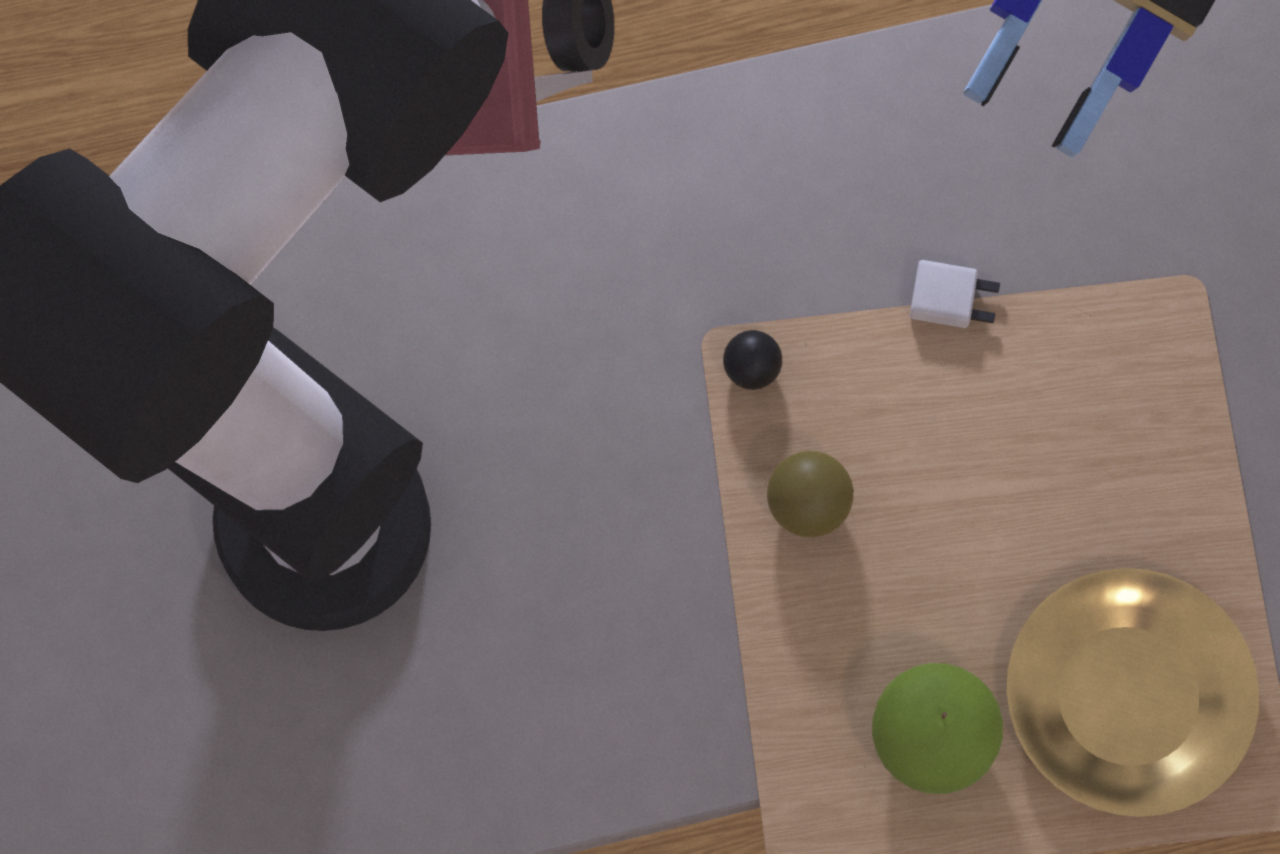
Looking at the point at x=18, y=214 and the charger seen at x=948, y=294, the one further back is the charger seen at x=948, y=294.
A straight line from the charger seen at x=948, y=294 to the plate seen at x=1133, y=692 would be 0.29 metres long.
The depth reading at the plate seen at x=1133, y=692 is 1.81 metres.
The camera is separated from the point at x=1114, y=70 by 1.65 metres.
